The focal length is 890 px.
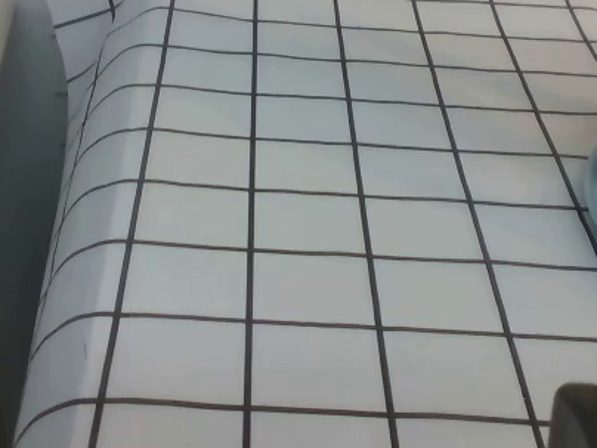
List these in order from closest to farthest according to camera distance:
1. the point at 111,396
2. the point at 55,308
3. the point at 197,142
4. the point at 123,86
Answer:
the point at 111,396
the point at 55,308
the point at 197,142
the point at 123,86

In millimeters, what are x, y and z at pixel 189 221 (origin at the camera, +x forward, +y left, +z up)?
(375, 46, 1)

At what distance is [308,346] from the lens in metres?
0.33

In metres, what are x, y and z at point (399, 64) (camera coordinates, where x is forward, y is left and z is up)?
(0.499, -0.056, 0.089)

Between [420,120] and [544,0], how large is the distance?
0.18 meters

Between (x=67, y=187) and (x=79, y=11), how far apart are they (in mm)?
183

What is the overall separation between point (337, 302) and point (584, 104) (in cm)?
21.5

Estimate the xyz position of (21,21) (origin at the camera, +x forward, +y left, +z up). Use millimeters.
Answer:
(570, 177, 130)

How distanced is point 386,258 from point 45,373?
14.3cm

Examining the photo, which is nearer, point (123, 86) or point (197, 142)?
point (197, 142)

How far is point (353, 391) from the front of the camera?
314 millimetres

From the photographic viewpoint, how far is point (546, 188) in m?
0.42

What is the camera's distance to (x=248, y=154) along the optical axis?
1.368 feet

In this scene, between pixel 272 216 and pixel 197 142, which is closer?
pixel 272 216

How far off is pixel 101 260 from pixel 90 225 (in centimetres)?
2.6

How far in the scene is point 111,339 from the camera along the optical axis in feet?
1.05

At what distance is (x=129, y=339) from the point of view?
32.1cm

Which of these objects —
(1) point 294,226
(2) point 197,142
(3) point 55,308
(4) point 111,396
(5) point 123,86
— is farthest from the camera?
(5) point 123,86

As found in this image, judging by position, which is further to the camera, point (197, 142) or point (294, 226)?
point (197, 142)

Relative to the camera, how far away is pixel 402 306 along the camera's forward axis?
0.35 meters

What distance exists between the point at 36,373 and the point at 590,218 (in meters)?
0.25

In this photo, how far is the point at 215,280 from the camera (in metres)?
0.35

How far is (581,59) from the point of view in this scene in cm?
52.2
